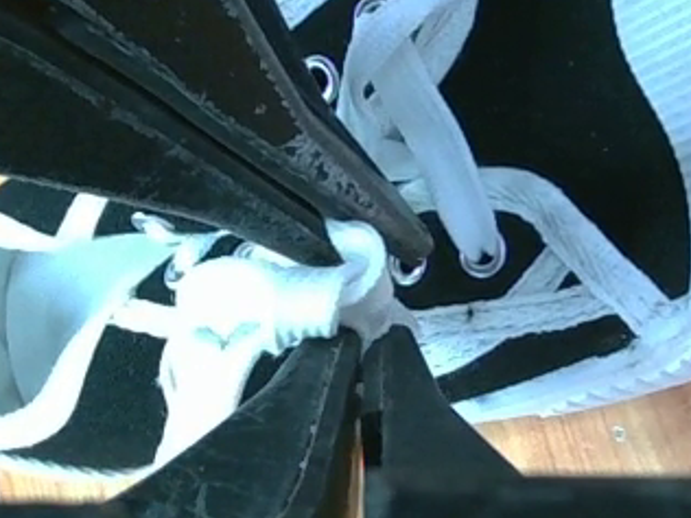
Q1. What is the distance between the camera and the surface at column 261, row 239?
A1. 127 millimetres

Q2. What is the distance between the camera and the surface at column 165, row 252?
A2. 182 millimetres

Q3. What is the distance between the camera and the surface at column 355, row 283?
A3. 133 millimetres

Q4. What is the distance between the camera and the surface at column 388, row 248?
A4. 141 millimetres

